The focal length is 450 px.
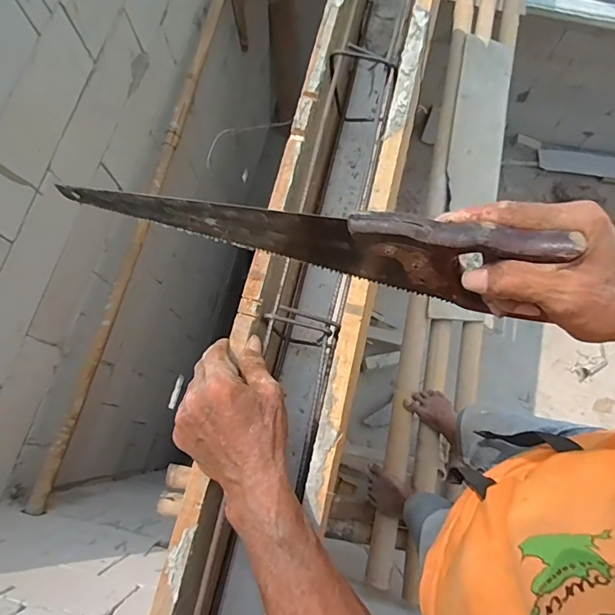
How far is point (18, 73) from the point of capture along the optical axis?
3.675 feet

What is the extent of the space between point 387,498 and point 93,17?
5.321 feet

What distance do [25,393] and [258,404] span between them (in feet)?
4.895

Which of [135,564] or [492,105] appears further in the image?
[492,105]

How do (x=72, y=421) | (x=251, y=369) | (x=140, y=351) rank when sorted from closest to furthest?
1. (x=251, y=369)
2. (x=72, y=421)
3. (x=140, y=351)

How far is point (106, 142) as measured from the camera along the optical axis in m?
1.609

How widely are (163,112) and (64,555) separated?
1.609 metres

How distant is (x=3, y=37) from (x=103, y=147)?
54.1 centimetres

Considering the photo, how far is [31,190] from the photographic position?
124.9 cm

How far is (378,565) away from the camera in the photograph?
1253mm

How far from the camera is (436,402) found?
130.4cm

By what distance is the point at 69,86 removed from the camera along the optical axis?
1.299m

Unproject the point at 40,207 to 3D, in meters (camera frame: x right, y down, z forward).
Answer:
(-0.767, -0.287, 1.300)

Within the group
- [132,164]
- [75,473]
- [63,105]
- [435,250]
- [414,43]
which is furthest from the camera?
[75,473]

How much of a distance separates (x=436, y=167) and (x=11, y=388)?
1.601m

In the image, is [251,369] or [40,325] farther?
[40,325]

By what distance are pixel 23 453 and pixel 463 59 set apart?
6.533ft

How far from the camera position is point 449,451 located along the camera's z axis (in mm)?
1278

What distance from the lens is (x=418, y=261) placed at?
30.5cm

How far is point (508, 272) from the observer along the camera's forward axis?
0.271 m

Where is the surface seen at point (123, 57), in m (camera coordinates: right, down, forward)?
(-0.644, -0.873, 1.583)

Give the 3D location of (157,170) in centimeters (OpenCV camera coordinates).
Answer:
(-60.5, -55.4, 182.4)

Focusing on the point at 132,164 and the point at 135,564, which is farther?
the point at 132,164
